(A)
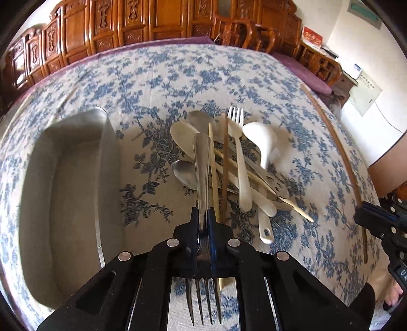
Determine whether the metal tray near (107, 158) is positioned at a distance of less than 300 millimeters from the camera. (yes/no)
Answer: yes
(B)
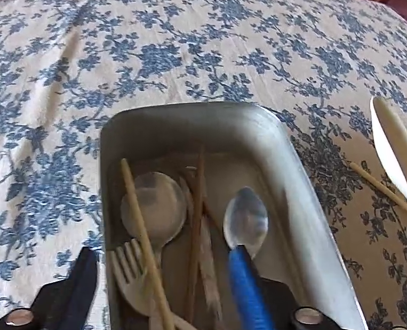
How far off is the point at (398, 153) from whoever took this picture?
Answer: 133 millimeters
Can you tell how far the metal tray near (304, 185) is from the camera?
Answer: 192 millimeters
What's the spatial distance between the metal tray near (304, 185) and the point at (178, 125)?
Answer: 97 millimeters
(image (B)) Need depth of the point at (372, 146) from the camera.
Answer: 300 millimeters
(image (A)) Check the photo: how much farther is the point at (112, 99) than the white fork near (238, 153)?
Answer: 46 millimeters
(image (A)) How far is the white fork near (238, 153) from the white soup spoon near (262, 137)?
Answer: 40 millimeters
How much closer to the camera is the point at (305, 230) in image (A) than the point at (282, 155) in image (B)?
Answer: 66 millimeters
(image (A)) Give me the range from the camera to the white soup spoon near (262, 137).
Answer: 185 millimeters
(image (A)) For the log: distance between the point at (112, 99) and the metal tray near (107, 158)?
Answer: 173 millimeters
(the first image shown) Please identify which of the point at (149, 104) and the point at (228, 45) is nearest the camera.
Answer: the point at (149, 104)
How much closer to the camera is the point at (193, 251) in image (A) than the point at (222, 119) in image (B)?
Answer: 159 millimeters
